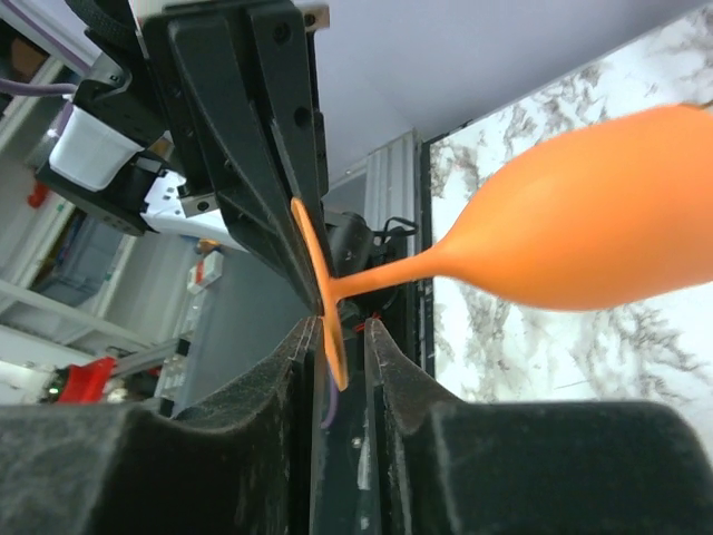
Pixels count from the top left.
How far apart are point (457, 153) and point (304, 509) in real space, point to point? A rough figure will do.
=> Looks like 60 centimetres.
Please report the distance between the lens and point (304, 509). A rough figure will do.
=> 9 centimetres from the camera.
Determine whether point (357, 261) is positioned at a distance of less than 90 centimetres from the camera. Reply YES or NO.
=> YES
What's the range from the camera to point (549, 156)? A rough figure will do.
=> Looks like 17 centimetres.
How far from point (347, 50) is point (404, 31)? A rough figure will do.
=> I'd say 8 centimetres.
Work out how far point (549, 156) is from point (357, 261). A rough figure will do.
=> About 32 centimetres.
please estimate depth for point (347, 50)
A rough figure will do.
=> The depth is 61 centimetres.
